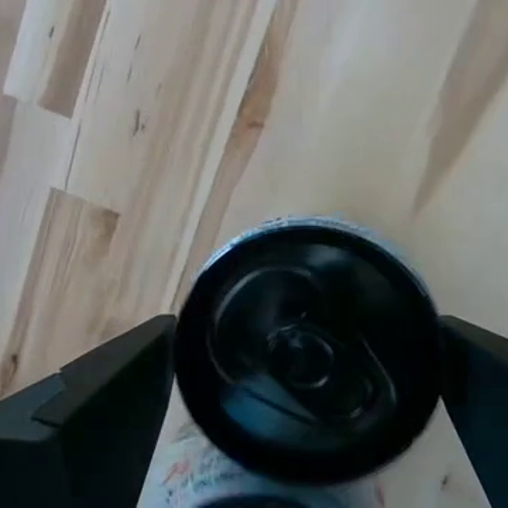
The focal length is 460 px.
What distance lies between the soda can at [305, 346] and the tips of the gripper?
0.3 in

